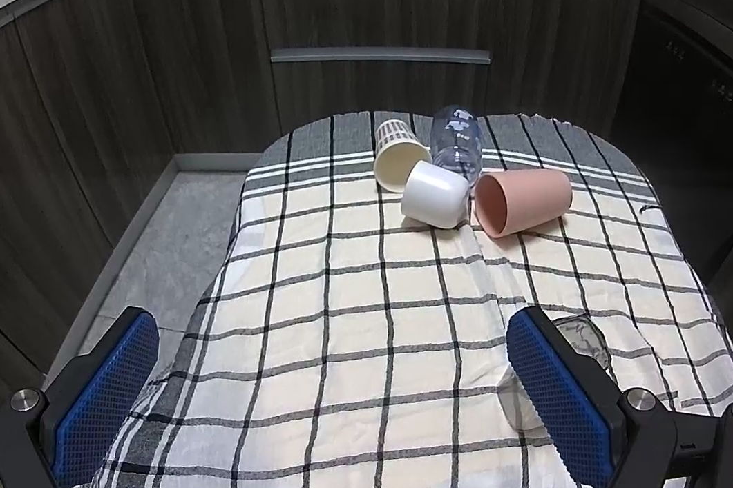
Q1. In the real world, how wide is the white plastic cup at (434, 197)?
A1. 0.074 metres

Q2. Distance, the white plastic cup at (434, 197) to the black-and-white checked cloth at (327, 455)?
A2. 0.289 metres

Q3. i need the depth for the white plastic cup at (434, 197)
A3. 0.459 metres

